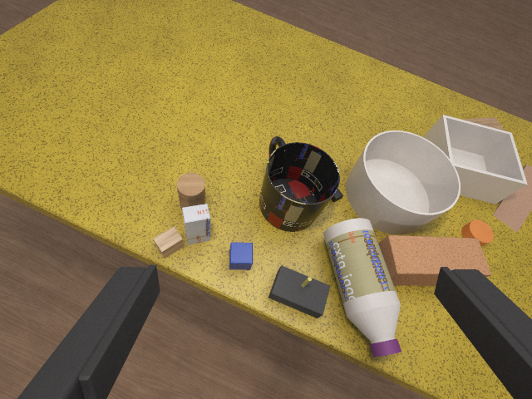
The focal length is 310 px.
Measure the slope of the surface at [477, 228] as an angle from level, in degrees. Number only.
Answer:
0
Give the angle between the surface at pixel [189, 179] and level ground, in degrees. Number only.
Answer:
0
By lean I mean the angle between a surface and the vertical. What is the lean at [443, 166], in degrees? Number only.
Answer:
2
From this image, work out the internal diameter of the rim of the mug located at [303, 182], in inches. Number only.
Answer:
3
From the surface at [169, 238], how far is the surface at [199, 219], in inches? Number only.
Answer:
2
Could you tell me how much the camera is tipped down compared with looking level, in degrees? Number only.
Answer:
59
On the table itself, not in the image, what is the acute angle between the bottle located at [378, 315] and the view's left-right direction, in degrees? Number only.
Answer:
80
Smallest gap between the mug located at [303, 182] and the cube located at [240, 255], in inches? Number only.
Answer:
2
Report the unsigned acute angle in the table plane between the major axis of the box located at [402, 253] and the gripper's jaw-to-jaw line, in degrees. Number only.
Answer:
2
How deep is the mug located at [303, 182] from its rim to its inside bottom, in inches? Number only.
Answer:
3
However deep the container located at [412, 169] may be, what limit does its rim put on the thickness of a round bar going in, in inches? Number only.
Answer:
5
